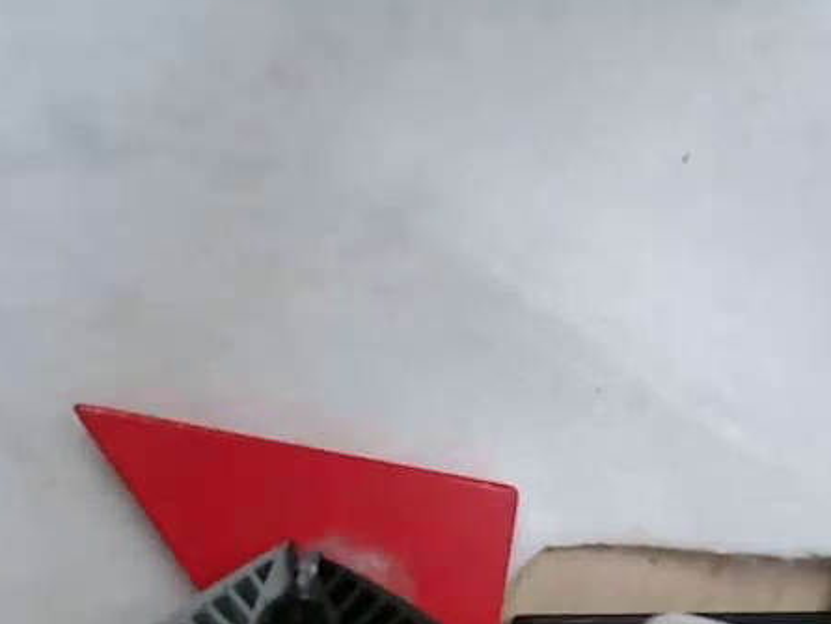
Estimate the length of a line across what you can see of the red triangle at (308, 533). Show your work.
Physical size ≈ 5.6 cm
Edges: (138, 501), (506, 572)
Size in the image = √((506 − 138)² + (572 − 501)²) = 375 px
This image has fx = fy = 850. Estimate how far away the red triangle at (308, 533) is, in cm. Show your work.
Depth = focal length × physical size ÷ size in the image = 850 × 5.6 ÷ 375 = 12.7 cm
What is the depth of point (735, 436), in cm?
14.0
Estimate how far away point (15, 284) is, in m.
0.122
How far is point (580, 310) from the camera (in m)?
0.136
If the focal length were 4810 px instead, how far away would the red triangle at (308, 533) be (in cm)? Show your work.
Depth = focal length × physical size ÷ size in the image = 4810 × 5.6 ÷ 375 = 71.8 cm
